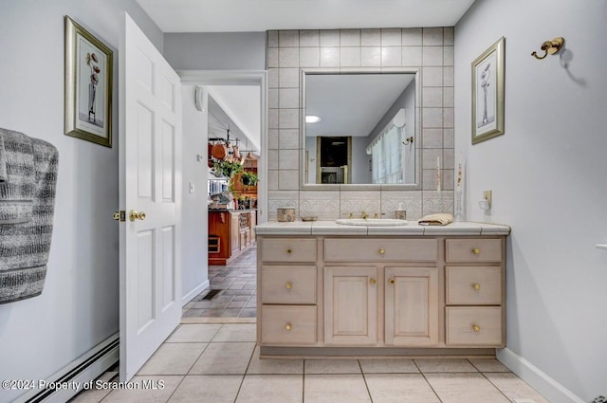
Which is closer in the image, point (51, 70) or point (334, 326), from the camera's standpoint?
point (51, 70)

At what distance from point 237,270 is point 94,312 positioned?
281cm

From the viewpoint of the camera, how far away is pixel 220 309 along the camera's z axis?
9.16 feet

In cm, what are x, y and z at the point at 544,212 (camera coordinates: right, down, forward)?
(118, 6, 151)

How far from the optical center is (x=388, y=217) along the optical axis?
2418 mm

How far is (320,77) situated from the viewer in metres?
2.43

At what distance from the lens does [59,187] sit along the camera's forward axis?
1466mm

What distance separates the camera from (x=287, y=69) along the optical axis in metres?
2.43

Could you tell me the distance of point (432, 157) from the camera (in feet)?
7.89

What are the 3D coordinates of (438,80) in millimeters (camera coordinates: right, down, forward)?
(1050, -943, 2402)

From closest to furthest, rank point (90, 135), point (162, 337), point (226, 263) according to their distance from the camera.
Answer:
1. point (90, 135)
2. point (162, 337)
3. point (226, 263)

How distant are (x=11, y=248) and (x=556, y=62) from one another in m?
2.42

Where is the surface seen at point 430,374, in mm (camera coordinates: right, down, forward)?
(719, 981, 1757)

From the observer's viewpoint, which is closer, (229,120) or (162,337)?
(162,337)

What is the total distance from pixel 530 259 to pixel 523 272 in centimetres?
10

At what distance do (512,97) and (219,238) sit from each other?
167 inches

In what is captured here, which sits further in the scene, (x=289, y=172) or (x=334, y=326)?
(x=289, y=172)

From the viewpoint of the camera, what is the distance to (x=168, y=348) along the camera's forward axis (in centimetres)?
205

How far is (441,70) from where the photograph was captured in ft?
7.88

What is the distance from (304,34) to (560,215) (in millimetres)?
2056

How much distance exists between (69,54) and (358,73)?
1.83 m

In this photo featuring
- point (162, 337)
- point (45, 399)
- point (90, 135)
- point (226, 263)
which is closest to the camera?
point (45, 399)

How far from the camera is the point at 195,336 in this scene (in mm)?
2244
